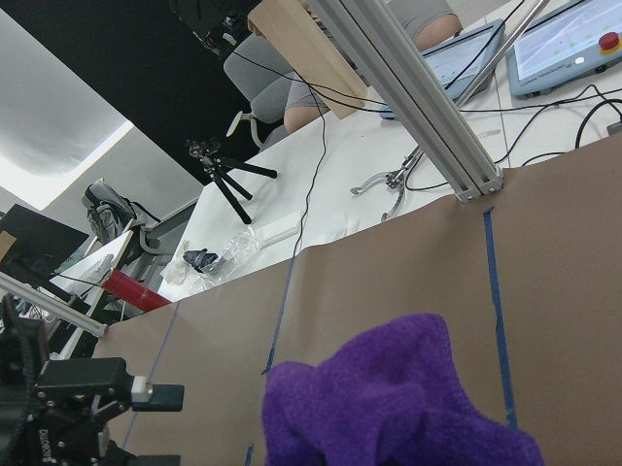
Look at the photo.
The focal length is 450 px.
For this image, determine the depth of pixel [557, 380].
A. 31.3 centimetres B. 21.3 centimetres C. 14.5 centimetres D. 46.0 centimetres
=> D
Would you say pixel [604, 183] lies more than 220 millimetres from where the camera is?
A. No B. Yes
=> B
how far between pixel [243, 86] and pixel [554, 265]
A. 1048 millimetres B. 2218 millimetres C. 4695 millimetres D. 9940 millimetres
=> B
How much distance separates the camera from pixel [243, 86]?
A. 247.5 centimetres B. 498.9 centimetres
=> A
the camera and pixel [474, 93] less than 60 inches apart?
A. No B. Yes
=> B
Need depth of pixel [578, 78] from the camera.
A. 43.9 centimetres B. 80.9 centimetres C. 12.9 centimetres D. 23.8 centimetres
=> B
